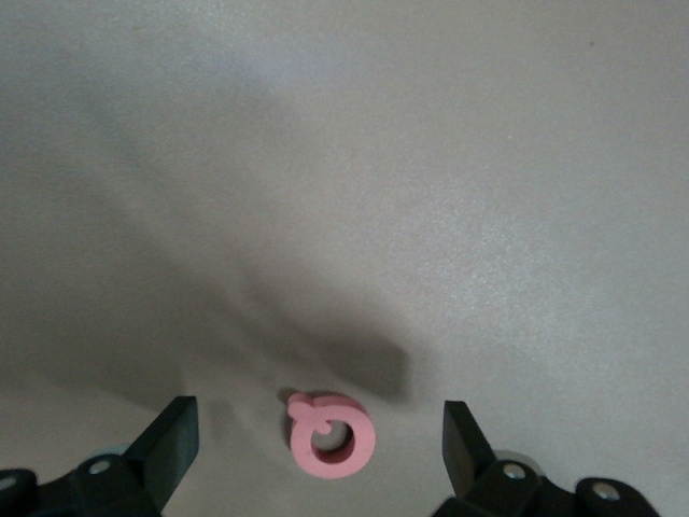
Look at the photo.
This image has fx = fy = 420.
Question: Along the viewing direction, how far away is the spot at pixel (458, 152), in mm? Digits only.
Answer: 150

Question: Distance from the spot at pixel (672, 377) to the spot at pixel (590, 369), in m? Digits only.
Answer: 0.038

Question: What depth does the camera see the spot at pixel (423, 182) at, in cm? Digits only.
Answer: 15.1

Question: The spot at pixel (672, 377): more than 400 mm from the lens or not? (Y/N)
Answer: N

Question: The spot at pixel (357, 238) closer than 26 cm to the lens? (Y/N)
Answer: Y

